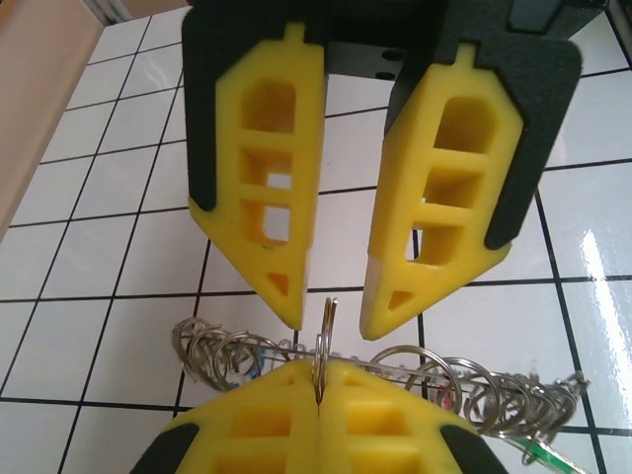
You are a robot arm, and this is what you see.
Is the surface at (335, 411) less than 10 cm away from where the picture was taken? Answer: yes
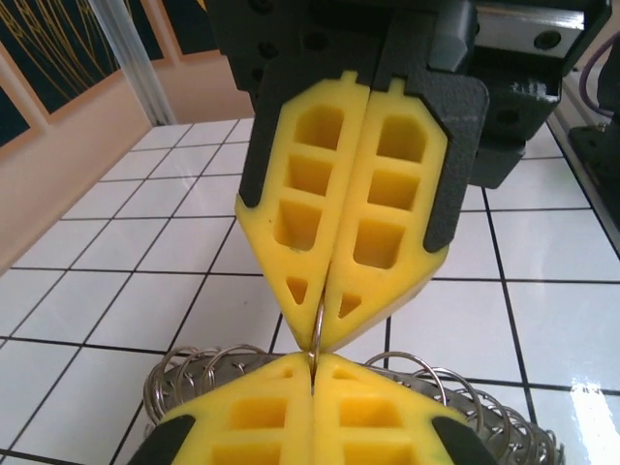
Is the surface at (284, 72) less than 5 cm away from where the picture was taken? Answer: no
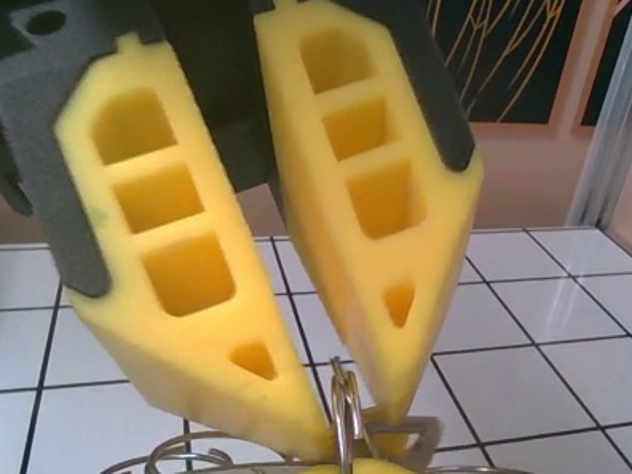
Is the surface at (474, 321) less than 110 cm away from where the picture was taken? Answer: yes
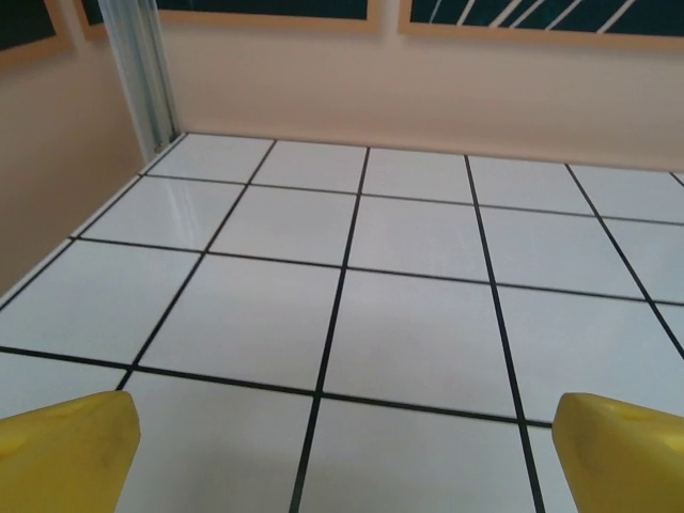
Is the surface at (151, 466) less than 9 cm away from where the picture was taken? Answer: no
